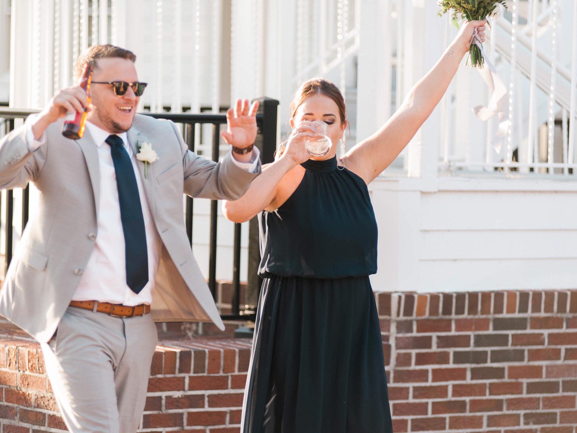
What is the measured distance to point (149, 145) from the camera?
6132mm

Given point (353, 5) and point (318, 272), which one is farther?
point (353, 5)

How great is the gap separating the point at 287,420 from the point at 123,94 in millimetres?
1424

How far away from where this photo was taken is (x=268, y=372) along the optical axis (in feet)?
21.0

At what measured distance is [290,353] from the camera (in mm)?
6363

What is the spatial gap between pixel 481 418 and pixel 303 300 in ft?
9.42

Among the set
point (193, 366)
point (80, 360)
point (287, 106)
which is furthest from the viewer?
point (287, 106)

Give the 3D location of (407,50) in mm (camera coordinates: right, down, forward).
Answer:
(626, -872, 8829)

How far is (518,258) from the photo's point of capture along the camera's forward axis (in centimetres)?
903

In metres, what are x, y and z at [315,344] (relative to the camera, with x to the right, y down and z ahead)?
(0.10, 0.48, 6.33)

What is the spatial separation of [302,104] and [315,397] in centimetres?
112

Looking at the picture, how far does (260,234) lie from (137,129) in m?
0.68

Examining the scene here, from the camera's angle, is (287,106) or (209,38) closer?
(287,106)

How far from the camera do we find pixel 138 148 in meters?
6.16

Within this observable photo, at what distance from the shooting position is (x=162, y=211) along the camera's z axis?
20.1ft

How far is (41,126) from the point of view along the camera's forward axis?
5.25m

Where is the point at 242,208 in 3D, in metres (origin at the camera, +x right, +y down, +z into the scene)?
(-0.17, -0.03, 6.17)

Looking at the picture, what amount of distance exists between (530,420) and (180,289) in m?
3.32

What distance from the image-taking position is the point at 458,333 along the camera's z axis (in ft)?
29.1

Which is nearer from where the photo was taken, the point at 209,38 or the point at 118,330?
the point at 118,330

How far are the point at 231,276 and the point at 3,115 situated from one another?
1.60m

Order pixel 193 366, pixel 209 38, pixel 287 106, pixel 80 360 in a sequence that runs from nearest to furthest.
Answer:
pixel 80 360 < pixel 193 366 < pixel 287 106 < pixel 209 38

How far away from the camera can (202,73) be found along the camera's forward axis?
1511 cm
